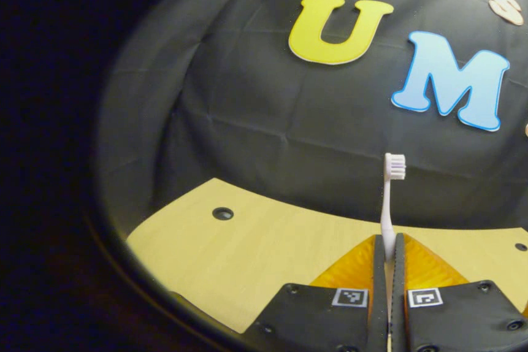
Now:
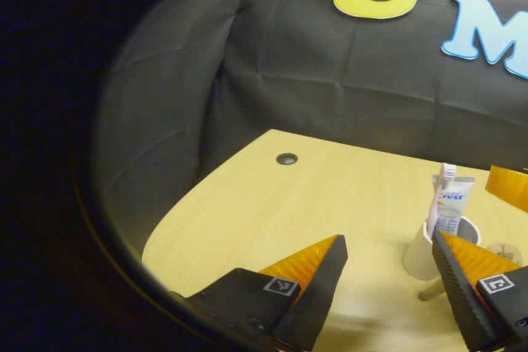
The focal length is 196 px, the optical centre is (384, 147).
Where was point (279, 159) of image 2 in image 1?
[215, 213]
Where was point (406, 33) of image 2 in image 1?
[354, 83]
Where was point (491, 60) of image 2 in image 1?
[443, 111]
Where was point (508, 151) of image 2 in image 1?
[463, 205]
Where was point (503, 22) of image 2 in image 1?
[461, 65]
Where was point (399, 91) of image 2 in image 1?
[342, 147]
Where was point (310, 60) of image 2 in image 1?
[257, 107]
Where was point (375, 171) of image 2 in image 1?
[312, 233]
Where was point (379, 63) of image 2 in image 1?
[323, 116]
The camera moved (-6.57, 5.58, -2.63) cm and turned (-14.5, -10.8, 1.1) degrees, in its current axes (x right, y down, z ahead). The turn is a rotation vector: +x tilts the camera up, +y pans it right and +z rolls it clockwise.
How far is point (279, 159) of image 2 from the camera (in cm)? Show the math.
Same point in image 1: (215, 213)
Lens distortion: too large to triangulate
Depth by eye ≈ 48.3 cm
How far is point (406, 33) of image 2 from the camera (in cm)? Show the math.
Same point in image 1: (354, 83)
Lens distortion: too large to triangulate
Depth by eye ≈ 52.2 cm
